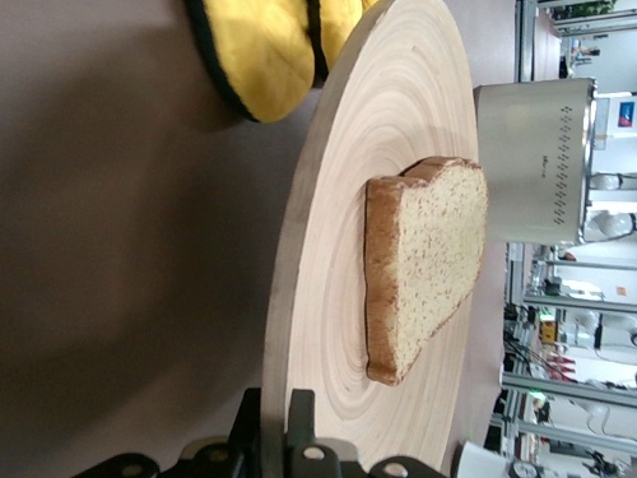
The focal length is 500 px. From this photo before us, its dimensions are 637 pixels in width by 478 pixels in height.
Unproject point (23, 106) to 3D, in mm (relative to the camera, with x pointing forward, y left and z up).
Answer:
(156, 94, 42)

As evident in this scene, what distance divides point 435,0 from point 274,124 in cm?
10.7

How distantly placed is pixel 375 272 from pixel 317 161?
125 mm

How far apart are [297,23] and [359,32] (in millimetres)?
100

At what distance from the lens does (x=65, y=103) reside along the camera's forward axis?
16.9 centimetres

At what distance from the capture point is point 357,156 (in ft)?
0.763

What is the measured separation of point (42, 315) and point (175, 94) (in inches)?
4.22

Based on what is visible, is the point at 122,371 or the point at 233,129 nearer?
the point at 122,371

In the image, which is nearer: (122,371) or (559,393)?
(122,371)

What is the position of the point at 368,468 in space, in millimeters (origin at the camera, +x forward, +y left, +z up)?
(265, -27, -125)

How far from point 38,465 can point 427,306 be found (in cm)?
20.9

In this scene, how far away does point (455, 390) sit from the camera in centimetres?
36.3

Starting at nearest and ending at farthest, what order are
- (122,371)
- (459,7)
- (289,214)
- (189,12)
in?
(289,214), (122,371), (189,12), (459,7)

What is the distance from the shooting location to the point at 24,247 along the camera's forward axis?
0.520 ft

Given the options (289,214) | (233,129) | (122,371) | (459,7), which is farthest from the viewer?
(459,7)

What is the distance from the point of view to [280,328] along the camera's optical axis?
13.9 cm

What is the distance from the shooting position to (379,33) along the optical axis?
0.199 m

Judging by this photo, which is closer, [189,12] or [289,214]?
[289,214]

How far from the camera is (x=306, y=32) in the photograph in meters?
0.278

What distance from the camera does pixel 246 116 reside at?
254mm

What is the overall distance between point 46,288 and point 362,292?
153 millimetres

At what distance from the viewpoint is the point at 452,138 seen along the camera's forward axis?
324mm

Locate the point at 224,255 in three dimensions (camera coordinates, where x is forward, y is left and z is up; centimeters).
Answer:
(25.4, 4.8, -0.9)
